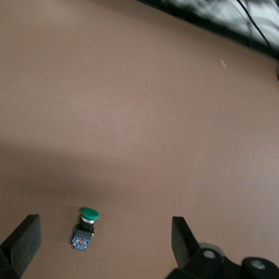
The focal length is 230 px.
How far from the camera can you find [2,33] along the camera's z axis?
41.4 cm

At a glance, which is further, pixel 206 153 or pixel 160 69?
pixel 206 153

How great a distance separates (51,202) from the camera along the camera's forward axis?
1.480ft

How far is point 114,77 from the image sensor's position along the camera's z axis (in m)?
0.473

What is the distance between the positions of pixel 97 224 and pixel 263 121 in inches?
18.22

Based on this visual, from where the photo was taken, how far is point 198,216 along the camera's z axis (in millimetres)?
539

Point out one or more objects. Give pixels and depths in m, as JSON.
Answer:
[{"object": "green-capped button", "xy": [85, 227], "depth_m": 0.450}]

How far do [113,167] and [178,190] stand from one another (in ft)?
0.529

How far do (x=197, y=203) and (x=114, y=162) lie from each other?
0.221 metres

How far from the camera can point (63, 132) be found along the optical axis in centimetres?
45.2

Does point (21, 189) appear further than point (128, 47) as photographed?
No

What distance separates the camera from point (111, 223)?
1.594 ft

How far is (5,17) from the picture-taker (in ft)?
1.360

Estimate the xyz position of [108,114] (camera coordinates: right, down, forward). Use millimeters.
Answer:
(-65, -53, 474)

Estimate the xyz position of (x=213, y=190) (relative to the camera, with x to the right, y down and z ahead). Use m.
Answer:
(0.175, 0.121, 0.545)

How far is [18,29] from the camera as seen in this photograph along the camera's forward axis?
1.382 ft

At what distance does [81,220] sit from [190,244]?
0.385 metres
